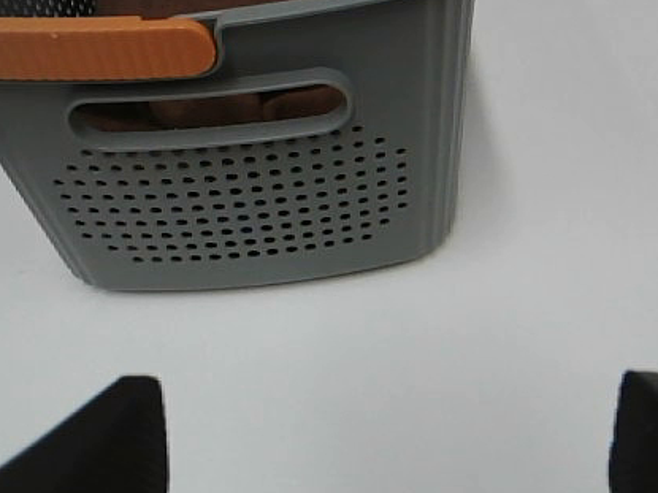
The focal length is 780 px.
Lateral offset, tool tip to the orange-trimmed handle?
Options: left by 100 mm | right by 100 mm

left by 100 mm

The perforated grey basket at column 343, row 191, relative to the gripper: left side or right side?
Options: left | right

left

Vertical misalignment, gripper frame, to the orange-trimmed handle: how much and which way?
Options: up by 29 mm | down by 29 mm

up by 29 mm

Estimate how much forward motion is left before the fingertips draw level with the perforated grey basket.
Options: 34 mm | 134 mm | 67 mm | 269 mm

269 mm

fingertips to the orange-trimmed handle, forward component along the tool axis only?
Options: 204 mm | 327 mm | 524 mm

204 mm

